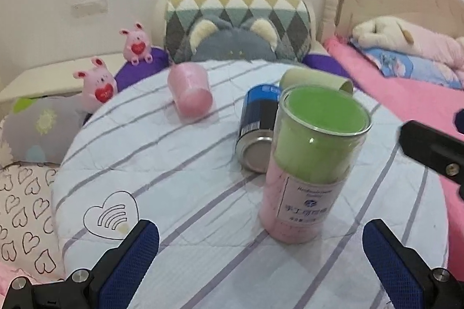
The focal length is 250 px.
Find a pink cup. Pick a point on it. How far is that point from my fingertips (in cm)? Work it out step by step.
Where the fingertips would meet: at (258, 215), depth ≈ 13.1 cm
Pink cup: at (189, 93), depth ≈ 34.1 cm
Forward = object depth − fingertip depth = 34.1 − 13.1 = 21.0 cm
Right of the fingertips ≈ -9.8 cm
Down from the fingertips ≈ -11.4 cm
Total distance = √(forward² + right² + down²) = √(21.0² + (-9.8)² + (-11.4)²) = 25.8 cm
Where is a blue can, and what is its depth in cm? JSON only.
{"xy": [258, 130], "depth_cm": 25.9}
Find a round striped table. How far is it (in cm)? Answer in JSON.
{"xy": [191, 167], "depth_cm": 28.9}
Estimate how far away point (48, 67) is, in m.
1.096
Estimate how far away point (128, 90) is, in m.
0.419
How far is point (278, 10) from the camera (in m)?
1.029
